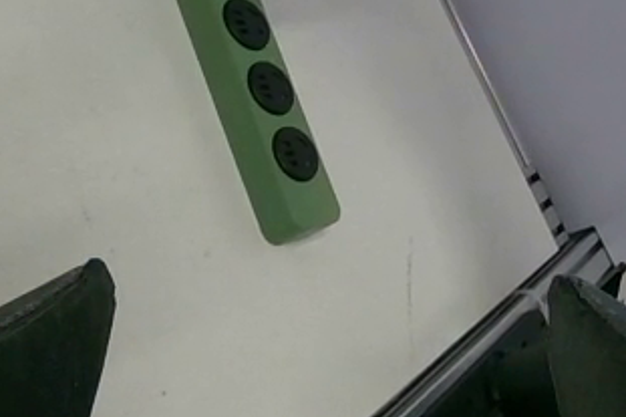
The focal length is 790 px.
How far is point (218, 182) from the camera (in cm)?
47.9
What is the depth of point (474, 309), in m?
0.629
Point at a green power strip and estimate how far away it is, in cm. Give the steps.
Pixel: (256, 103)
Endpoints: (201, 67), (275, 39)
Size in pixels = √((275 - 201)² + (67 - 39)²) = 79 px
Actual size ≈ 5.2 cm
Distance from the camera = focal length · actual size / size in pixels = 790 · 5.2 / 79 = 52.0 cm
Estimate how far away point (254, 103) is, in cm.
48.5
